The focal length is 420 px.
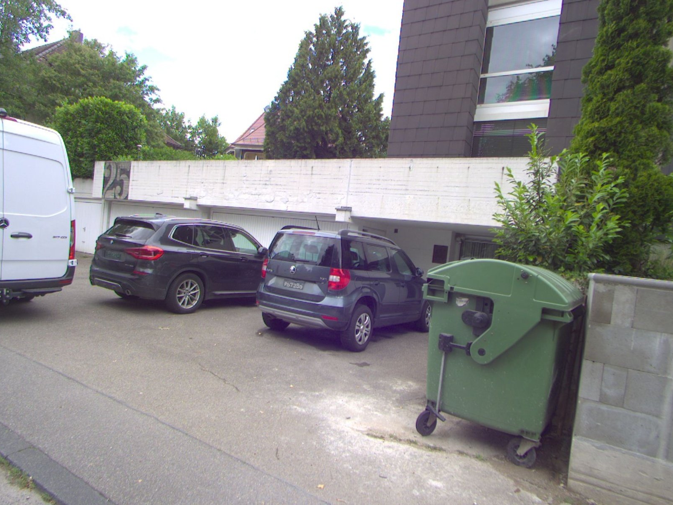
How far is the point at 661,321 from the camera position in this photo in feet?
8.54

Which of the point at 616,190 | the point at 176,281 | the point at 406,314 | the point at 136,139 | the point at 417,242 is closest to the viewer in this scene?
the point at 616,190

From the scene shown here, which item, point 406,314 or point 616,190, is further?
point 406,314

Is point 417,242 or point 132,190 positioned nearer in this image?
point 417,242

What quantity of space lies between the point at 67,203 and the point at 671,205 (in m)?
7.39

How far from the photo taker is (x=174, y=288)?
22.8 ft

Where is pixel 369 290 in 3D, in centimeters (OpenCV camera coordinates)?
(47, 53, 596)

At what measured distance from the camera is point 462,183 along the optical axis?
866 centimetres

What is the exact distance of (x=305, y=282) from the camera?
582 cm

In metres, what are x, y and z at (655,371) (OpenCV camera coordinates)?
(2.00, 0.72, 2.61)

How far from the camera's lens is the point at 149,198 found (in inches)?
544

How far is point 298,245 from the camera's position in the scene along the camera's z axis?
6710 millimetres

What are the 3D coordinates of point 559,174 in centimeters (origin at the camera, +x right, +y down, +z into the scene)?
(244, -82, 462)

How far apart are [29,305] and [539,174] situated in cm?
757

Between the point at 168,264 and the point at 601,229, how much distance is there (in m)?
6.06

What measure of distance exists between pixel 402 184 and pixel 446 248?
258 centimetres

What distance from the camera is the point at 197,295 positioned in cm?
742

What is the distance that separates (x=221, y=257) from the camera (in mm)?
7799

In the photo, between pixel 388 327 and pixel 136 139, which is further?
pixel 136 139

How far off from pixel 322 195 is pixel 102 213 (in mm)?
10452

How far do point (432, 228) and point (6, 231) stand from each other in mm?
8740

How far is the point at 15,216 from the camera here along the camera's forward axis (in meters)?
5.35

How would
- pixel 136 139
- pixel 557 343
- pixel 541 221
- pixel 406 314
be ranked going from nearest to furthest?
pixel 557 343 → pixel 541 221 → pixel 406 314 → pixel 136 139
